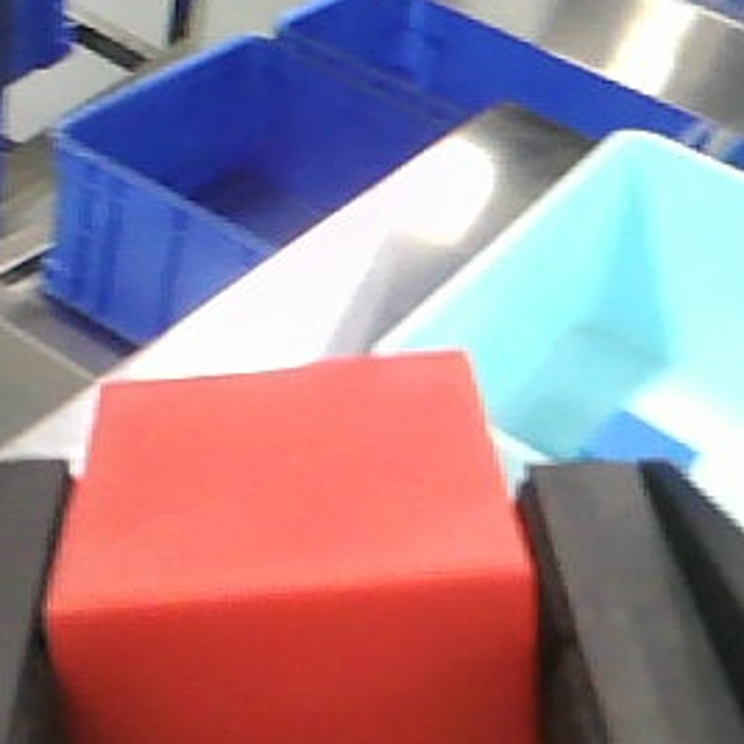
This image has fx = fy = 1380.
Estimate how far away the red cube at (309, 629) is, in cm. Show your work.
Real span: about 3.3 cm
Endpoints: (51, 635), (536, 624)
Span in the image = sqrt((536 - 51)^2 + (635 - 624)^2) = 485 px
Distance = focal length * real span / span in the image = 1380 * 3.3 / 485 = 9.4 cm
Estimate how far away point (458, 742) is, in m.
0.10
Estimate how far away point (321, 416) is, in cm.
11.3
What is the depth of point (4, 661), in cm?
8.8
